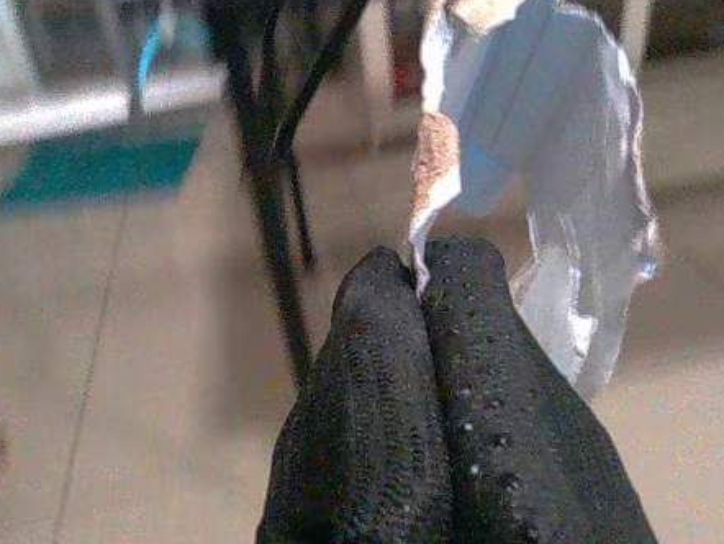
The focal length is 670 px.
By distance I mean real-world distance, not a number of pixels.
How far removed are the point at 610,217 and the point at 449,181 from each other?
0.038 m

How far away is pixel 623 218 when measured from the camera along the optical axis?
0.386 feet

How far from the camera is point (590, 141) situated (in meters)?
0.125

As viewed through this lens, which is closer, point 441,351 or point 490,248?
point 441,351

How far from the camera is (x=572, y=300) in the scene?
129mm

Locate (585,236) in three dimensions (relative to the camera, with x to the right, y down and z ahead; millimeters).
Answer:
(43, -7, 129)

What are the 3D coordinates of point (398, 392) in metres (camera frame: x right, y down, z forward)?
(0.003, 0.011, 0.063)

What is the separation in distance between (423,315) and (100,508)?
3.213 feet

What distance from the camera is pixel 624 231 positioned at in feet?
0.386

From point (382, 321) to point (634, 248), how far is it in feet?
0.215

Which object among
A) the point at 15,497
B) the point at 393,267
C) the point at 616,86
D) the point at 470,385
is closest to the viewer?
the point at 470,385

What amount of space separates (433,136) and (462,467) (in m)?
0.062

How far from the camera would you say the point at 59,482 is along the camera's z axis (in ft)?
3.168

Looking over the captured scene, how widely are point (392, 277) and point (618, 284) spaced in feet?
0.197

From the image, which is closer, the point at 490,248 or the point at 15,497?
the point at 490,248

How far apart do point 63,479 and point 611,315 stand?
1.005 m

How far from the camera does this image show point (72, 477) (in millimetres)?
968

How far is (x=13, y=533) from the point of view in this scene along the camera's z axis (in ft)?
2.989

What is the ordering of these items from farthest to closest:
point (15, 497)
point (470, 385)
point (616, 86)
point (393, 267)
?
point (15, 497) > point (616, 86) > point (393, 267) > point (470, 385)

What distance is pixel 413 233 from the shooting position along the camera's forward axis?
0.292 ft

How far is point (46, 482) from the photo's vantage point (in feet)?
3.175

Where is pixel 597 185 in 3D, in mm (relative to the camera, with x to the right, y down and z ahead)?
(44, -16, 125)

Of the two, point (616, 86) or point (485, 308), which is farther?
point (616, 86)
